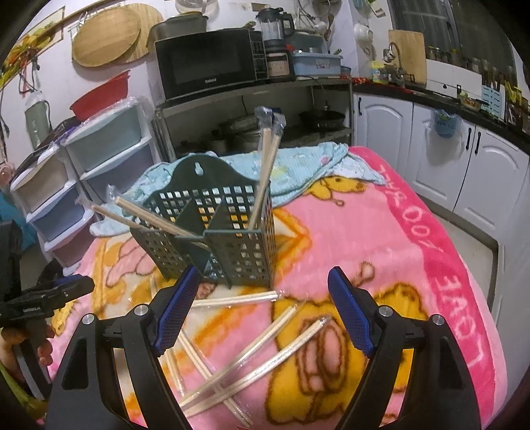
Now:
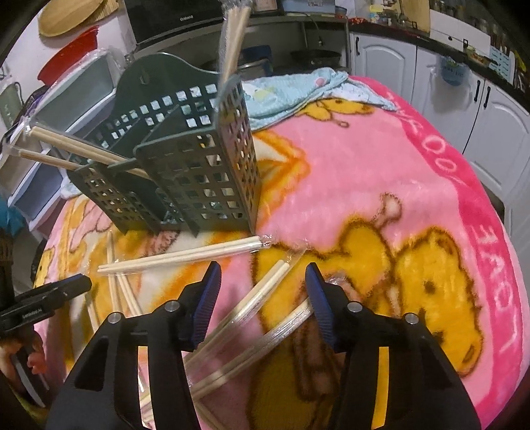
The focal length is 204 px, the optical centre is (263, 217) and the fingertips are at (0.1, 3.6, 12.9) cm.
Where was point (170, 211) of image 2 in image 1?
[213, 270]
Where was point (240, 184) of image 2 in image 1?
[268, 259]
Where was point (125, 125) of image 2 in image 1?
[177, 199]
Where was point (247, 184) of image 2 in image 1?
[271, 257]
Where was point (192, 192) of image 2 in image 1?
[236, 261]
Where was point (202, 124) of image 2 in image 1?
[239, 213]
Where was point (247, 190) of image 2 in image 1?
[271, 260]
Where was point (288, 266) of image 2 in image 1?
[295, 310]
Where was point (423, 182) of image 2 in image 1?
[395, 249]
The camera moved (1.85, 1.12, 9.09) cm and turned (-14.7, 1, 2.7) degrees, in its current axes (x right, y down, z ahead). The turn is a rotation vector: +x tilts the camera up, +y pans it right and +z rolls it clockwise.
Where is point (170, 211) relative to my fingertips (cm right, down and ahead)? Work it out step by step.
Match in image 1: (213, 270)
Lens distortion: too large to triangulate
Depth by eye ≈ 16.9 cm
Right of the camera ≈ -8.3 cm
Down from the camera ≈ -0.5 cm
From the fingertips = (right, down, depth) − fingertips = (-8.3, -0.5, 16.9) − (0.1, 3.6, 12.9) = (-8.4, -4.1, 4.0) cm
Would closing now pinch that exact spot? no
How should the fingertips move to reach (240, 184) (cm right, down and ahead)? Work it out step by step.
Match in image 1: (268, 259)
Lens distortion: small
Without the rotation = (268, 259) rotated by (14.7, -1, -2.7) degrees = (265, 206)
Parallax in x = 265 − 240 = 25 px
Pixels from centre = 265 − 263 = 2 px
Depth = (focal length × move right − pixels from centre × move ahead) / parallax = (204 × 1.85 − 2 × 9.09) / 25 = (377.4 − 18.18) / 25 = 359.22 / 25 = 14.4 cm
Right of the camera = (x − centre x) × depth / focal length = (240 − 263) × 14.4 / 204 = -1.6 cm
Down from the camera = (y − centre y) × depth / focal length = (184 − 217) × 14.4 / 204 = -2.3 cm
From the fingertips = (right, down, depth) − fingertips = (-1.6, -2.3, 14.4) − (0.1, 3.6, 12.9) = (-1.7, -5.9, 1.5) cm
Would closing now pinch that exact spot? no
